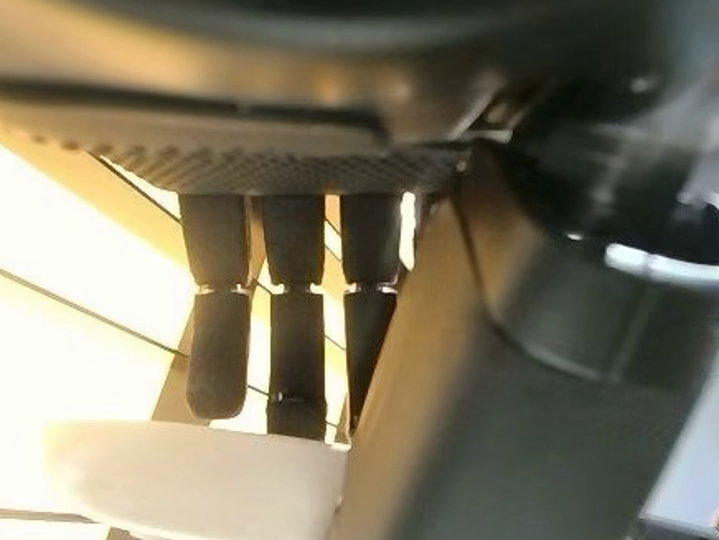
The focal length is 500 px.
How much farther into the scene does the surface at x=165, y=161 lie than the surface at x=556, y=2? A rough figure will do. approximately 28 mm
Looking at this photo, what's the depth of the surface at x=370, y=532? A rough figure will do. approximately 67 mm
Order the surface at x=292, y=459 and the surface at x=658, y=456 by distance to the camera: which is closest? the surface at x=658, y=456
